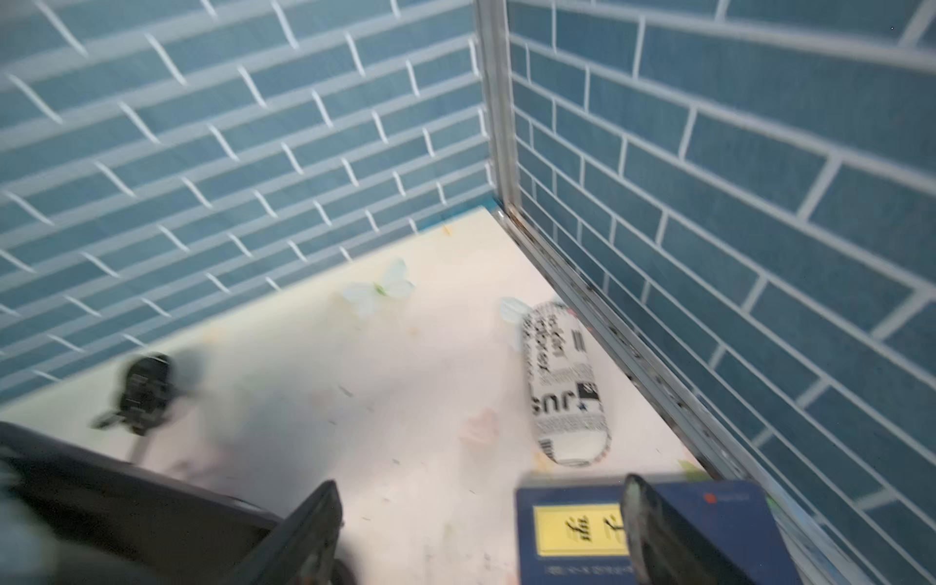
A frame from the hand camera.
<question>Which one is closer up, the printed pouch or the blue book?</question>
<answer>blue book</answer>
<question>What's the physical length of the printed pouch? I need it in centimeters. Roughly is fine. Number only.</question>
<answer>16</answer>
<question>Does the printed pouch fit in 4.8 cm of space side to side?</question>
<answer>No</answer>
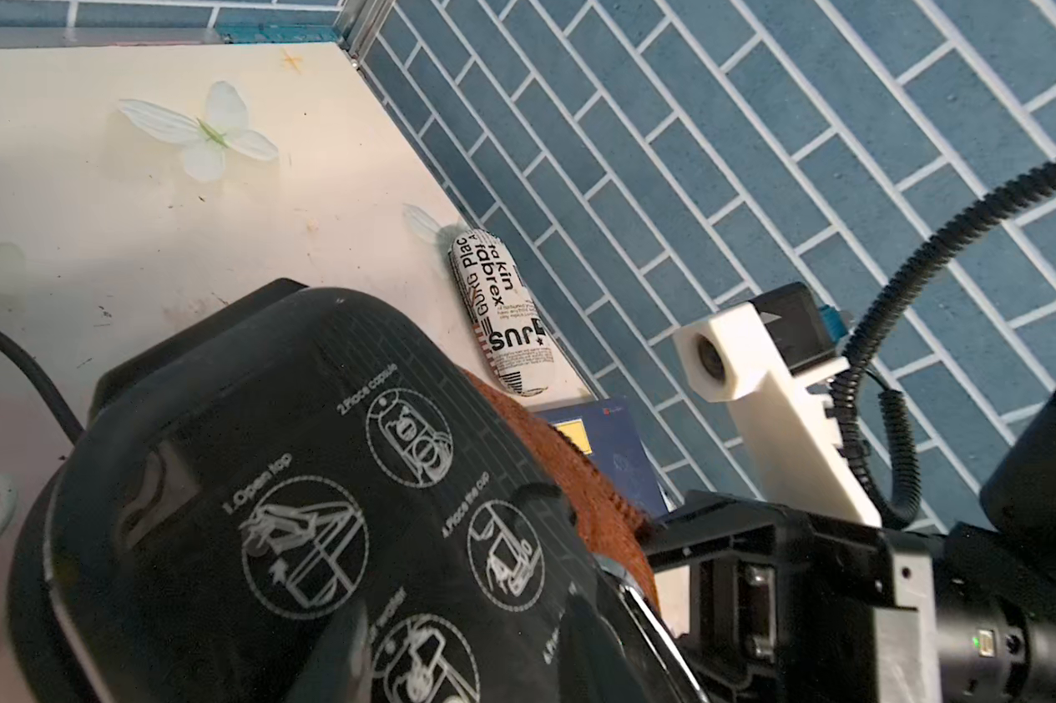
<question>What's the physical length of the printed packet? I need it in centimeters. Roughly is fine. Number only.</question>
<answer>16</answer>
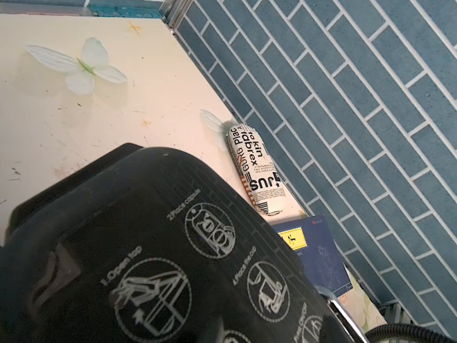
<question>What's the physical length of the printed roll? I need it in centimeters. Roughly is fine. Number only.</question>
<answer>15</answer>
